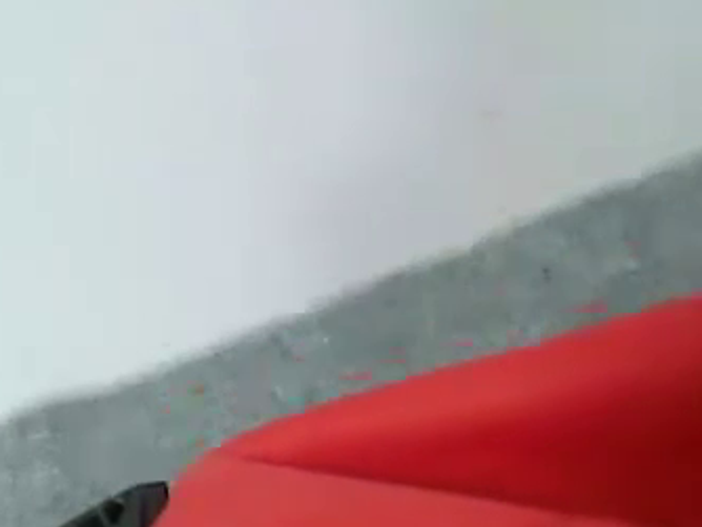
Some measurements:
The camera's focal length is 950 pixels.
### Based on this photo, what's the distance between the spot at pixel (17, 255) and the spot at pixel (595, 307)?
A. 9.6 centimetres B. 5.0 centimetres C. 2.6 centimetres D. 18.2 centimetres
D. 18.2 centimetres

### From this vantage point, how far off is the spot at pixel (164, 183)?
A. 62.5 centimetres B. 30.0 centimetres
B. 30.0 centimetres

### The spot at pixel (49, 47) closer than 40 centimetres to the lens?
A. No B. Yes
B. Yes

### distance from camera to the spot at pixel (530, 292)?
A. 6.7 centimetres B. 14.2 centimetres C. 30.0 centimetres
C. 30.0 centimetres

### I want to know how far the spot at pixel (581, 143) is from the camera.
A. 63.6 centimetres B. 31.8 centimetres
B. 31.8 centimetres

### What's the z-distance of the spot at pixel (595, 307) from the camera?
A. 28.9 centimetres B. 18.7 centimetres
A. 28.9 centimetres

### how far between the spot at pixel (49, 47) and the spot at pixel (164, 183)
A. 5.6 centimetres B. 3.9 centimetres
A. 5.6 centimetres

